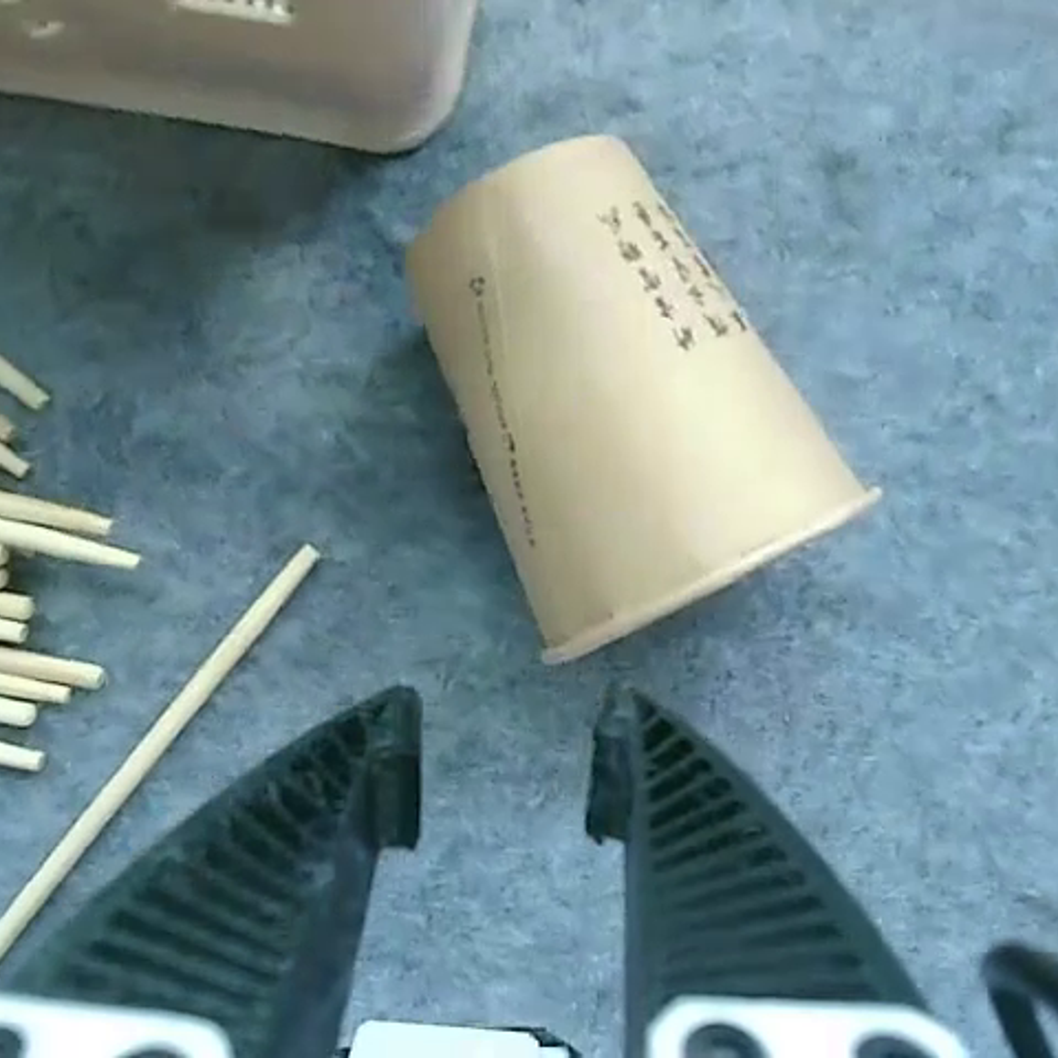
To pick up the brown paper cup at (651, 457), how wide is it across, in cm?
5.8 centimetres
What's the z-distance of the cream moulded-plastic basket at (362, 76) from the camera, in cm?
21.3 centimetres
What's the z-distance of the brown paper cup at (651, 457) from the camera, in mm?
174 millimetres
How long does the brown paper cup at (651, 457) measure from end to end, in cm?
8.8 centimetres
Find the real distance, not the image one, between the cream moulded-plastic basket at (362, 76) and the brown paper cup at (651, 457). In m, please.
0.108 metres
